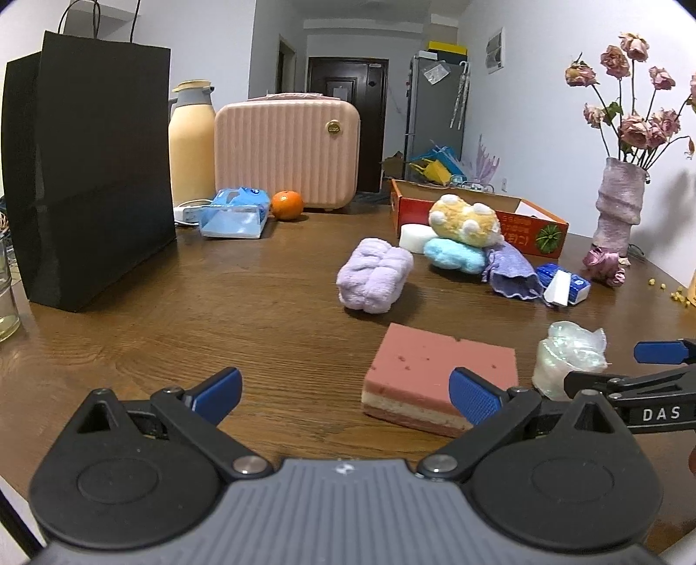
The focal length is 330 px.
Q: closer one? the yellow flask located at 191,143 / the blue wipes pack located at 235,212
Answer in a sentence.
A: The closer one is the blue wipes pack.
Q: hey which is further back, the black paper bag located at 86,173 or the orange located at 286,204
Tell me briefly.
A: The orange, I'd say.
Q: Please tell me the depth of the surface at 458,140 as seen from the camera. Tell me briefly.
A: Approximately 2.853 m.
